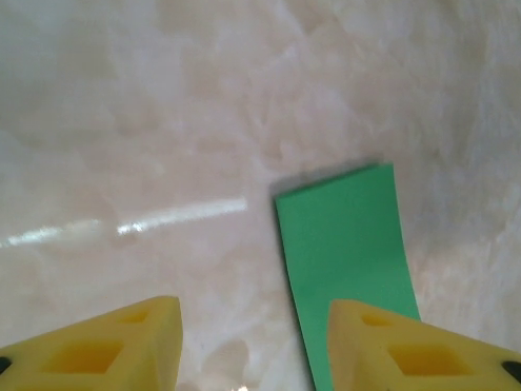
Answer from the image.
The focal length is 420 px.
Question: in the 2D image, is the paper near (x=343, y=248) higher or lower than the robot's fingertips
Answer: higher

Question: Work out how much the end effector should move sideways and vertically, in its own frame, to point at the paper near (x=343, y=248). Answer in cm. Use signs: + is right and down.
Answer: 5.1, 7.5

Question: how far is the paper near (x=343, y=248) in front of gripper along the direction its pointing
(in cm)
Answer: 12.5

